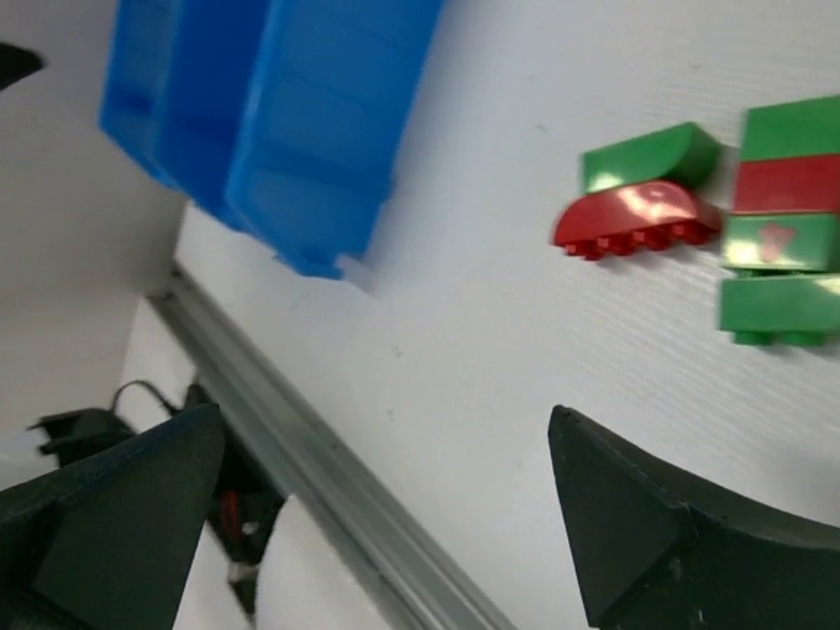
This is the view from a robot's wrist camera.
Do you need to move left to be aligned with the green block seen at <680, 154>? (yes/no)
no
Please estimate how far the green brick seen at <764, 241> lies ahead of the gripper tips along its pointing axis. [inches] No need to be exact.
3 inches
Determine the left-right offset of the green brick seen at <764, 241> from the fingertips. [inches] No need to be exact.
right by 5 inches
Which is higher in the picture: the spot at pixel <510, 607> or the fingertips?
the fingertips
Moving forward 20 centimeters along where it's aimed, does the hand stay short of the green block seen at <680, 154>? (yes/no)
no
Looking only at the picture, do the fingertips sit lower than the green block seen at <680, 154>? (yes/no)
yes
